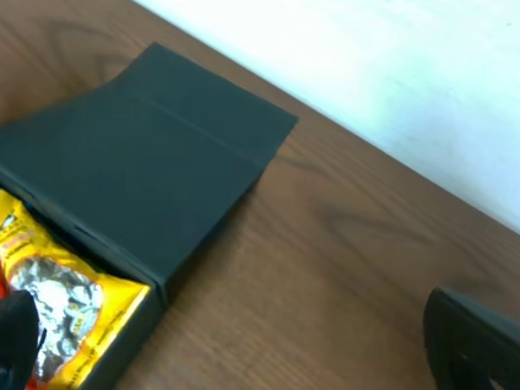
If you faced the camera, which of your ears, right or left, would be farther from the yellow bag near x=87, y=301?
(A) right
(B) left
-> B
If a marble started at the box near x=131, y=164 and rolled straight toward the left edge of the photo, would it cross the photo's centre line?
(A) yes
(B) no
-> B
